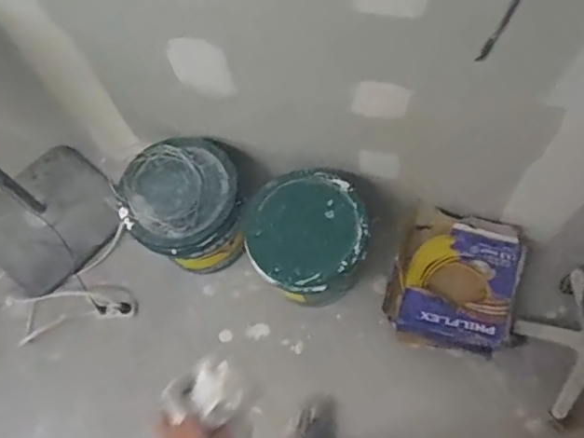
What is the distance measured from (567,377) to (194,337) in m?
0.956

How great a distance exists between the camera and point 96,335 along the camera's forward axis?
151.6 cm

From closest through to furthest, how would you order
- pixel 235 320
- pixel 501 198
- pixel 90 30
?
pixel 90 30 → pixel 501 198 → pixel 235 320

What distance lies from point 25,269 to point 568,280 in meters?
1.464

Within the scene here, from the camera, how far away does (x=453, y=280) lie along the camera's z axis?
4.443ft

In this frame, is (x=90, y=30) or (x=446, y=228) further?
(x=446, y=228)

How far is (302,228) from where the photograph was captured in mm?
1289

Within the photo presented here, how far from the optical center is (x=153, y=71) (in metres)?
1.250

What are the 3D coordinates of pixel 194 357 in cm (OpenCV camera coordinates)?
(-26.7, 37.9, 152.6)

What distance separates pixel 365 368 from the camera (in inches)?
57.18

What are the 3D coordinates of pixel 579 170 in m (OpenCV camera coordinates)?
(0.647, -0.110, 1.211)

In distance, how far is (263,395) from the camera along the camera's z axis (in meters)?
1.451

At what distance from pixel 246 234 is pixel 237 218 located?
53mm

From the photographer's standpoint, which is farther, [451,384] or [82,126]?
[82,126]

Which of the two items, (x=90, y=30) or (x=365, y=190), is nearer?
(x=90, y=30)

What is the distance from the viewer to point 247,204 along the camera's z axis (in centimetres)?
130.7

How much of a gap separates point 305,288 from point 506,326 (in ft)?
1.574

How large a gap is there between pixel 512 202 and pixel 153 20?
931 mm

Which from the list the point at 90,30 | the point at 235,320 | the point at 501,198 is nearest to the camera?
the point at 90,30

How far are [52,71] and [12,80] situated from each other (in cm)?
27.8

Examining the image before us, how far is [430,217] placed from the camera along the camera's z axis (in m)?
1.412

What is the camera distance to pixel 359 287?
147.8cm

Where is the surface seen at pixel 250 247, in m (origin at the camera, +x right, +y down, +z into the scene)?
(-0.098, 0.067, 1.296)
